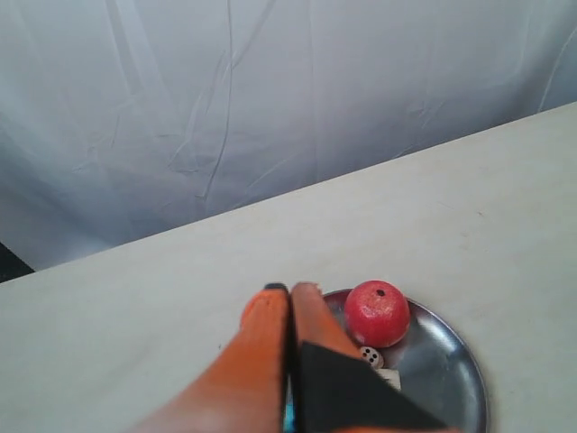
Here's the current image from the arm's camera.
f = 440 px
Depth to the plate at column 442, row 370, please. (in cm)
53.6 cm.
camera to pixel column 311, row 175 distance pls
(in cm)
98.4 cm.
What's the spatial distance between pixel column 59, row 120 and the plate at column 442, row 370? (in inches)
26.0 in.
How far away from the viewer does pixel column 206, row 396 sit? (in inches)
2.6 in.
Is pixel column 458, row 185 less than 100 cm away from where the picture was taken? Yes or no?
Yes.
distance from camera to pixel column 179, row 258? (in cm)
70.3 cm.
